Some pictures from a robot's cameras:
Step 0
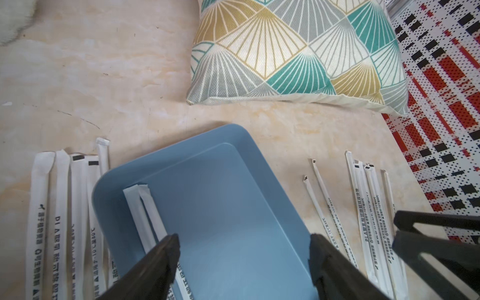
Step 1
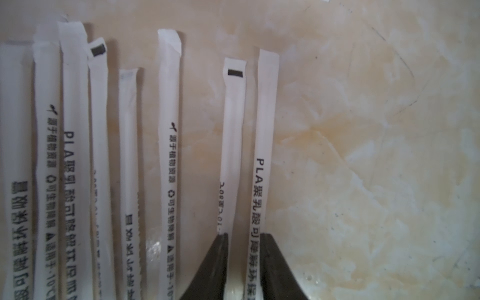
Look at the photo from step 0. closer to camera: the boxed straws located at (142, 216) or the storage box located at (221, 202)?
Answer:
boxed straws
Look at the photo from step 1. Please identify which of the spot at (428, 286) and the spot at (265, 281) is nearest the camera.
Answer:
spot at (265, 281)
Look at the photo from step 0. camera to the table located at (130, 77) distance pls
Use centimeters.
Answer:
25.2
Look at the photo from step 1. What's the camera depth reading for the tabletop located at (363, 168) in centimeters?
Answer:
11.8
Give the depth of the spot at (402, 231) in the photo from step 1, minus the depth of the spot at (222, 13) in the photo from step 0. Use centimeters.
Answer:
-8.7
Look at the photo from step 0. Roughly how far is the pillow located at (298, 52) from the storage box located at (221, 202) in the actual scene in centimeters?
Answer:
21.1
